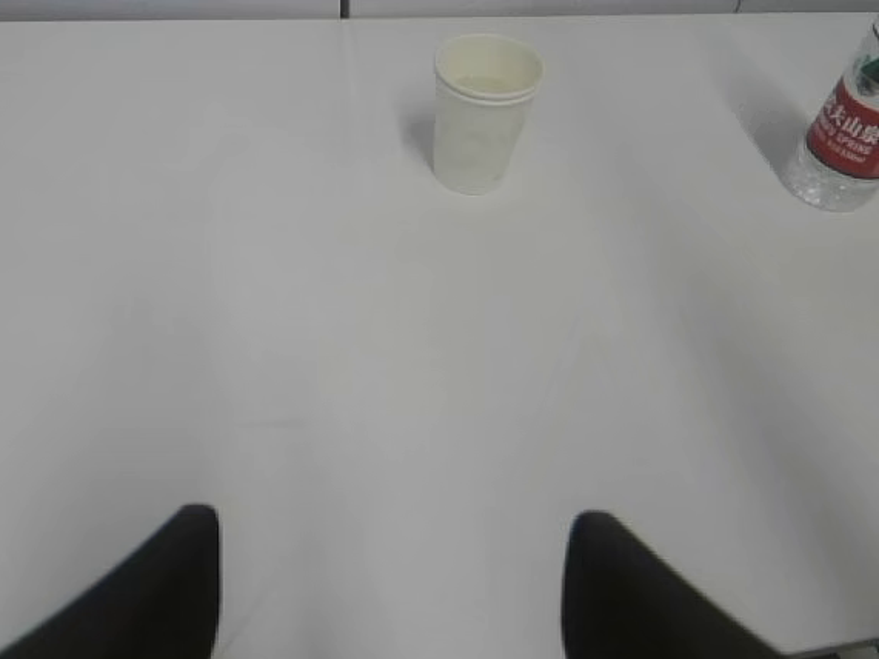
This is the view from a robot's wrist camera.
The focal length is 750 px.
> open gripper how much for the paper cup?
Roughly 5.8 centimeters.
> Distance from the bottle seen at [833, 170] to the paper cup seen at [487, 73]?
Roughly 24.6 centimeters.
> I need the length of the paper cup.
Roughly 10.4 centimeters.
